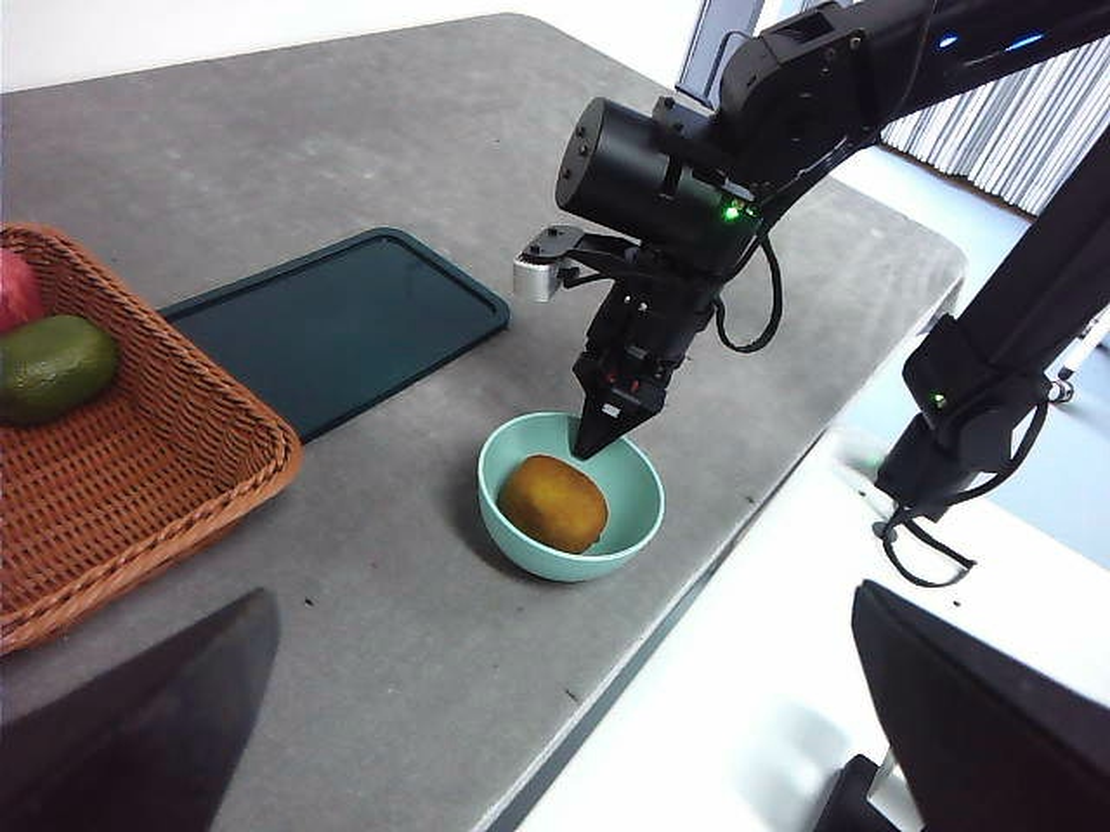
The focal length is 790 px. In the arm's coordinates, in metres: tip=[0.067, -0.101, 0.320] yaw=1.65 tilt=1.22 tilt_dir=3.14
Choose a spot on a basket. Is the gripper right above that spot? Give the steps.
Basket: pixel (124, 470)
Spot straight below the gripper: below the picture
Offset right in the picture ≈ -0.216 m
Offset up in the picture ≈ 0.264 m
Picture right, in the arm's axes = (cos(yaw), sin(yaw)) = (cos(1.65), sin(1.65)) = (-0.079, 0.997)
Picture up, in the arm's axes = (-sin(yaw), cos(yaw)) = (-0.997, -0.079)
Move = offset right × picture right + offset up × picture up = -0.216 × (-0.079, 0.997) + 0.264 × (-0.997, -0.079) = (-0.246, -0.236) m
Goal = tip + move = (0.067, -0.101) + (-0.246, -0.236) = (-0.179, -0.337) m
Distance to move = √((-0.246)² + (-0.236)²) = 0.341 m
Lined up (within 0.02 m)? 0.341 ≥ 0.02, so no
